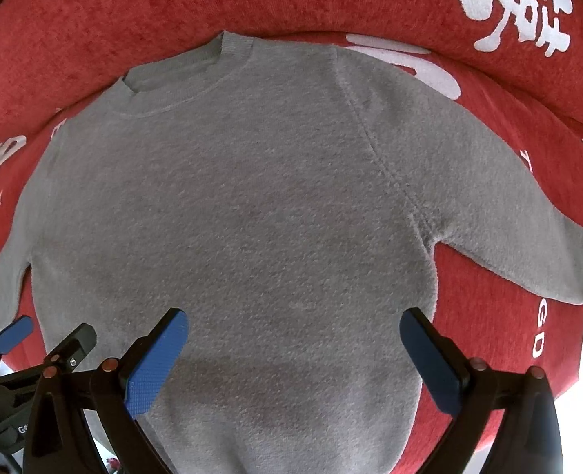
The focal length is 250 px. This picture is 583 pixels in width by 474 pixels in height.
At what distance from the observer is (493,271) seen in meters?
0.15

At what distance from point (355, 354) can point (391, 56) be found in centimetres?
27.9

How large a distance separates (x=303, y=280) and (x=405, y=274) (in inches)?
2.60

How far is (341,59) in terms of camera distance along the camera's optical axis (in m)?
0.20

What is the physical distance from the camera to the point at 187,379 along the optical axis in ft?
0.48

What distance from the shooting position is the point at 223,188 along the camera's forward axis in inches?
6.79

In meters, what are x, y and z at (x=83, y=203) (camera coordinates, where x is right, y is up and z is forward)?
(-0.204, 0.033, 0.183)

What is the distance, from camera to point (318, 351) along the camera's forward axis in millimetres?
141

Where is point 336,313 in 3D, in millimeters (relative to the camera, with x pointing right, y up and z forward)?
(27, -46, 146)

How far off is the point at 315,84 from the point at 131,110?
0.614 ft

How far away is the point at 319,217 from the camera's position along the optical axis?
0.16m

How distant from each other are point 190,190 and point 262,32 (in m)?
0.18

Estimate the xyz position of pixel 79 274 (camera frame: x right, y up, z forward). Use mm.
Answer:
(-195, -35, 168)

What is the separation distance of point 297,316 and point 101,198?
0.660ft

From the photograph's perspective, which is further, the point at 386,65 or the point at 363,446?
the point at 386,65

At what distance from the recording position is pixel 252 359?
14.2 centimetres

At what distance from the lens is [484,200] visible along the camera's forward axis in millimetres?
159

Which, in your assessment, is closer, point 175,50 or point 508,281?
point 508,281

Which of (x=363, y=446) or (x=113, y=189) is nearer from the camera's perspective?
(x=363, y=446)

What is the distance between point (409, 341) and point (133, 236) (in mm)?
201

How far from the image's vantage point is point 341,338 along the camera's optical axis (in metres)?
0.14
